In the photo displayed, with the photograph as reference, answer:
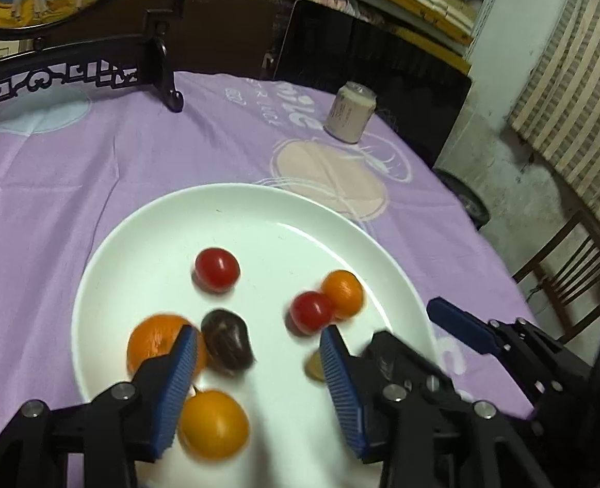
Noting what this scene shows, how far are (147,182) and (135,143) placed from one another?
0.258ft

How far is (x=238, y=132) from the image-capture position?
0.400 m

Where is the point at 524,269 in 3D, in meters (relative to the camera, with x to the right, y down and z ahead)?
(0.863, 0.088, 0.981)

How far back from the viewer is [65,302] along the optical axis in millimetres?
168

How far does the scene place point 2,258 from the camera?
163 millimetres

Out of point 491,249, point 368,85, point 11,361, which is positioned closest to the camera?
point 11,361

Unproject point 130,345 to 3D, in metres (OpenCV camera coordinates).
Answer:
(-0.089, 0.054, 0.145)

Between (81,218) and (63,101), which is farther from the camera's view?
(63,101)

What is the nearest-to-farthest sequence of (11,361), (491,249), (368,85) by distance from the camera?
(11,361), (491,249), (368,85)

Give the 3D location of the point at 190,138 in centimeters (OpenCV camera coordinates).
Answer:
(-13.2, -13.2, 35.8)

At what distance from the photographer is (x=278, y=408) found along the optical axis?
182 millimetres

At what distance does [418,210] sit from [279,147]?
8.26 inches

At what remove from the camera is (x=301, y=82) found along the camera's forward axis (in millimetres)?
1058

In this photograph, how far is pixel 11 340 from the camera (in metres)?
0.132

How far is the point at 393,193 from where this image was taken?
426 mm

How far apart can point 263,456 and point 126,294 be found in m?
0.135

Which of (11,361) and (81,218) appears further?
(81,218)

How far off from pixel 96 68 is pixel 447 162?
1681mm

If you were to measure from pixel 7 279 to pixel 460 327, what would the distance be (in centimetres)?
31.8

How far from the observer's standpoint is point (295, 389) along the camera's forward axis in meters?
0.196

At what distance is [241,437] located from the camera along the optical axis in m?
0.140

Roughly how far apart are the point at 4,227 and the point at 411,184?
0.517 meters

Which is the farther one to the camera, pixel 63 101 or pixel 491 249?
pixel 491 249
